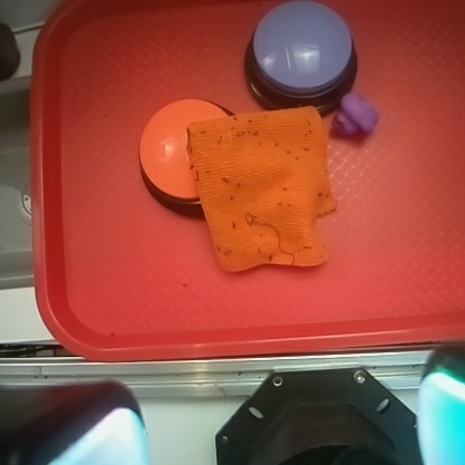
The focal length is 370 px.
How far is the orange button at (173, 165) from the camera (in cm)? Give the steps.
Actual size ~ 7.8 cm
Edge pixels: (161, 204), (194, 99)
Apparent size = sqrt((194 - 161)**2 + (204 - 99)**2) = 110 px
Distance = focal length * actual size / apparent size = 370 * 7.8 / 110 = 26.2 cm
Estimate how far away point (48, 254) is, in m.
0.270
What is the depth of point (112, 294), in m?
0.279
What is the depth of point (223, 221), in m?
0.246
